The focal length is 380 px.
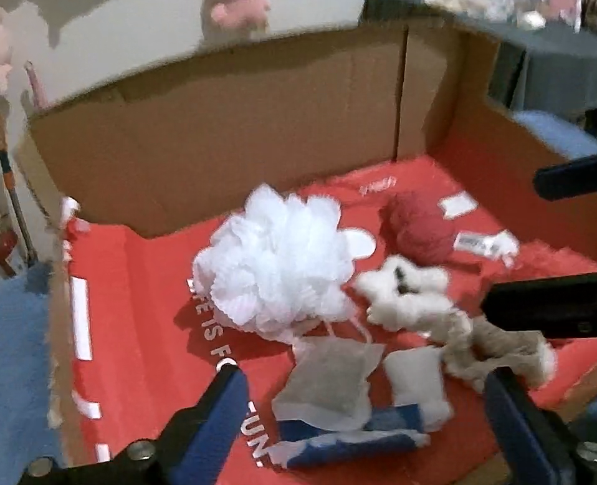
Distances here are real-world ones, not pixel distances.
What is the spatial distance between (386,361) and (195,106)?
20.5cm

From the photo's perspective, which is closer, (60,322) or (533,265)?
(60,322)

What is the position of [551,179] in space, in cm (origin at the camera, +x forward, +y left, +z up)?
(15.8, -12.2, 3.4)

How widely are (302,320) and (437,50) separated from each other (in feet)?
0.81

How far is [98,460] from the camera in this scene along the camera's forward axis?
15.2cm

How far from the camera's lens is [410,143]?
0.34 m

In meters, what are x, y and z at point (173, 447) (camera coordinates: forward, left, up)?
(0.076, 0.030, -0.045)

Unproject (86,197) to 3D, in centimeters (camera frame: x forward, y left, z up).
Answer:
(25.2, 15.7, 3.5)

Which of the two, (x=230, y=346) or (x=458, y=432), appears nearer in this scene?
(x=458, y=432)

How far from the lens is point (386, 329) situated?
23.1cm

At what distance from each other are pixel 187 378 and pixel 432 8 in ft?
3.34

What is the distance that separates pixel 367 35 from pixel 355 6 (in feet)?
3.51

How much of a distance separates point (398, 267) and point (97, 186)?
0.732 ft

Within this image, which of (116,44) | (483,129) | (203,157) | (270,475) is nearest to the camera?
(270,475)

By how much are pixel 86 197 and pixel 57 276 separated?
7.6 cm

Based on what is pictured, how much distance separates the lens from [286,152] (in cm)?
30.5

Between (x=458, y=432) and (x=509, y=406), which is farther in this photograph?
(x=458, y=432)

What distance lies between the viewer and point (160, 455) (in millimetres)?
73

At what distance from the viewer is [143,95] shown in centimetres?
22.7

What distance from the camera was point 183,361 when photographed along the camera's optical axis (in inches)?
8.92

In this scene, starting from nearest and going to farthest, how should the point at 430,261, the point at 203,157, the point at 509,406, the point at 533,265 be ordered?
1. the point at 509,406
2. the point at 533,265
3. the point at 430,261
4. the point at 203,157

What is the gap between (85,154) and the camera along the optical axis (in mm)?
233

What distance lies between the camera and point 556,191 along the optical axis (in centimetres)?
15.9
